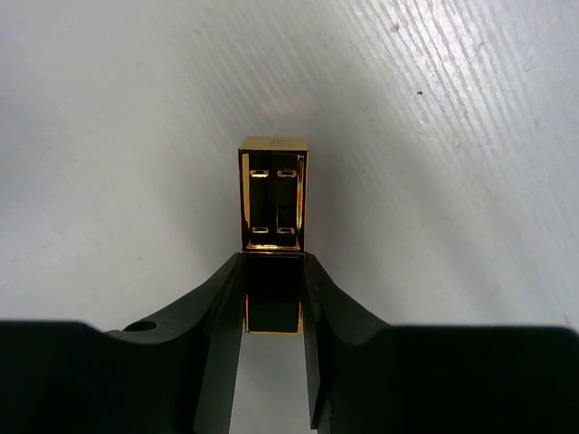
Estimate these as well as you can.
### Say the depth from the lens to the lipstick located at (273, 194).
It's about 12.4cm away.

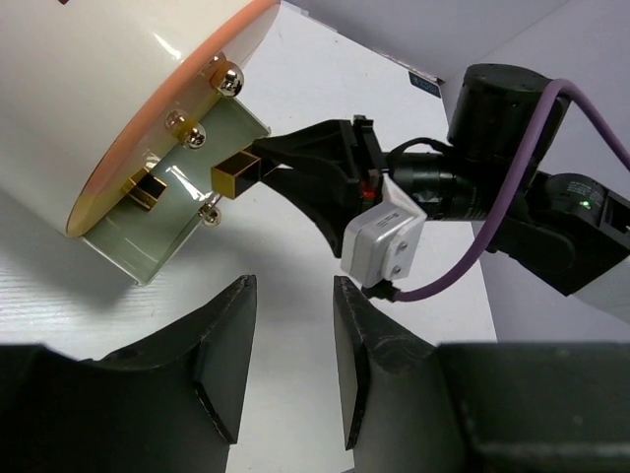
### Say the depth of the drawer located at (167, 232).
It's about 33.9cm away.

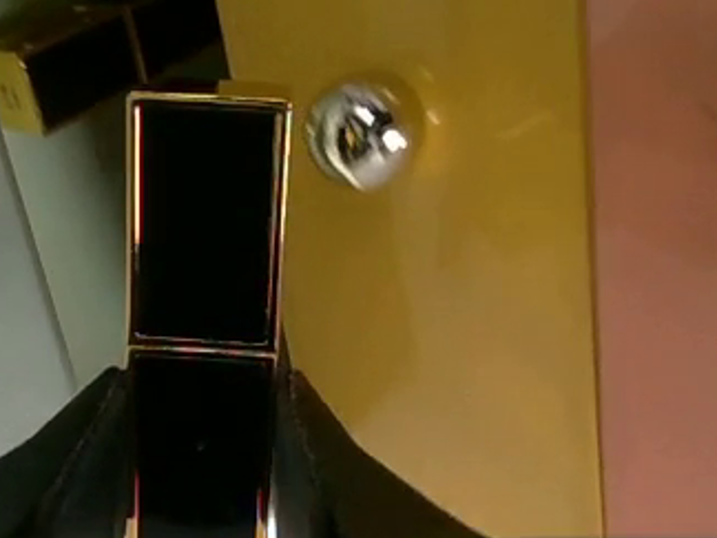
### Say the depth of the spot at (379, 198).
It's about 18.5cm away.

